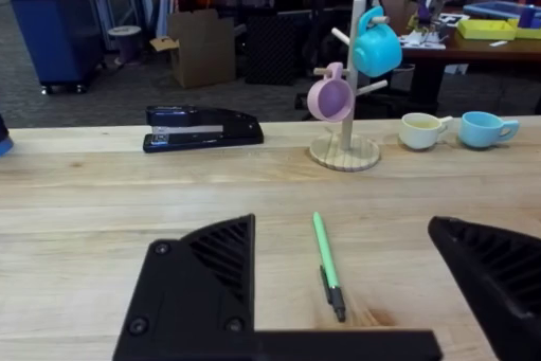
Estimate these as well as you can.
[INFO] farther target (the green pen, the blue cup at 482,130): The blue cup.
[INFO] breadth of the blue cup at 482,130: 76 mm.
